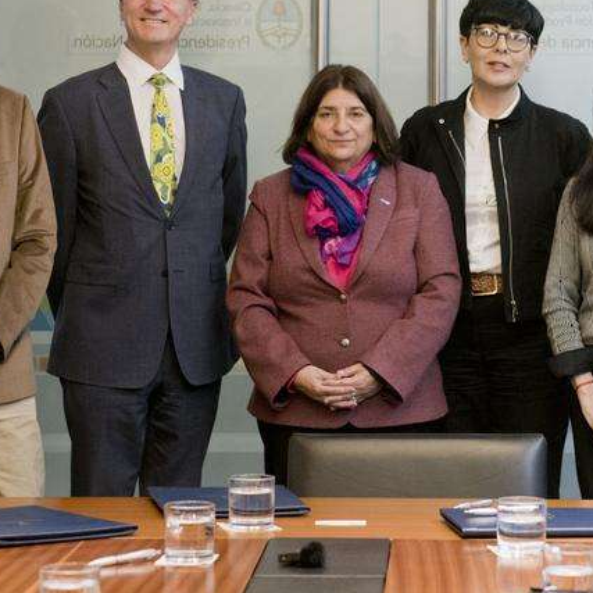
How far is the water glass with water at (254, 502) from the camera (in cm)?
278.7
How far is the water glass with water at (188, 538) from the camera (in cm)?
255.7
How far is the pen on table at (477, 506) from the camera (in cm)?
288.9
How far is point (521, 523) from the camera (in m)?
2.594
